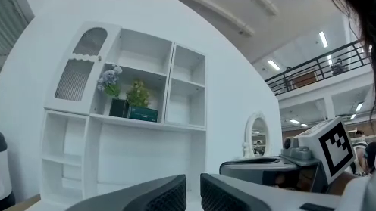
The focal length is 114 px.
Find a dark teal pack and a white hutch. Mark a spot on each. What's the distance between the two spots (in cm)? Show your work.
Dark teal pack: pixel (141, 115), depth ≈ 61.3 cm
White hutch: pixel (135, 155), depth ≈ 75.5 cm
Gap in the image plane ≈ 30.4 cm
Depth gap = 75.5 - 61.3 = 14.2 cm
Straight-line distance = √(gap in the image plane² + depth gap²) = √(30.4² + 14.2²) = 33.6 cm
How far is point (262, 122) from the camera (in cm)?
144.9
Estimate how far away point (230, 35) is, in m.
4.14
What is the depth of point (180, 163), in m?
0.89
